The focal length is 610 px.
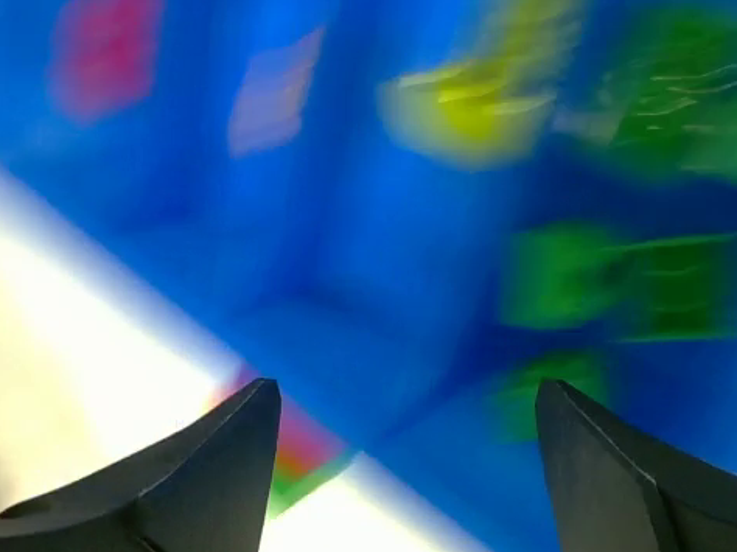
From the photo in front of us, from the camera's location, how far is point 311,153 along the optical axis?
0.772 feet

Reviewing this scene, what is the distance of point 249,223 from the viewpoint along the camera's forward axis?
313 mm

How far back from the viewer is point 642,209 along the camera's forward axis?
191 mm

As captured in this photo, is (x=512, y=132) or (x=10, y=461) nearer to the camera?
(x=512, y=132)

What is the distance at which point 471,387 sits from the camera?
0.767 feet

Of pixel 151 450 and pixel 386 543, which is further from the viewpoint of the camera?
pixel 386 543

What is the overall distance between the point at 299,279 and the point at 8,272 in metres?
0.313

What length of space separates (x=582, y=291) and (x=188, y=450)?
0.139 m

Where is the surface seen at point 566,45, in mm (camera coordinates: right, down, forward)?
(63, -73, 191)

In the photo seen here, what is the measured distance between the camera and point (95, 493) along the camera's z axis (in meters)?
0.080

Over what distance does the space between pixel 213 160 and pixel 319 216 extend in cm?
8.4

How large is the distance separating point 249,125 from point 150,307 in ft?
0.345

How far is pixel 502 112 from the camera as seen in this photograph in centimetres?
19.6

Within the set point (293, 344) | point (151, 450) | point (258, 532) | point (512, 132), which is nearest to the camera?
point (151, 450)

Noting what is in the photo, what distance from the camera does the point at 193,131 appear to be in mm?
295

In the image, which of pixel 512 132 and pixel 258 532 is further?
pixel 512 132

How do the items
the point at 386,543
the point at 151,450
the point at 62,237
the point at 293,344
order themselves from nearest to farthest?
the point at 151,450 → the point at 293,344 → the point at 62,237 → the point at 386,543

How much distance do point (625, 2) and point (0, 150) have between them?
28.6cm

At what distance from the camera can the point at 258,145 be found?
30.0cm

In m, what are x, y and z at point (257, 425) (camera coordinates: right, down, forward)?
(-0.022, 0.031, 0.126)

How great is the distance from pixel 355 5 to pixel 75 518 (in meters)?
0.194

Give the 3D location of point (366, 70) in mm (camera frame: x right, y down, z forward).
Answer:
(0, -78, 238)

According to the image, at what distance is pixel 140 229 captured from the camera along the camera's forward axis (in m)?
0.287
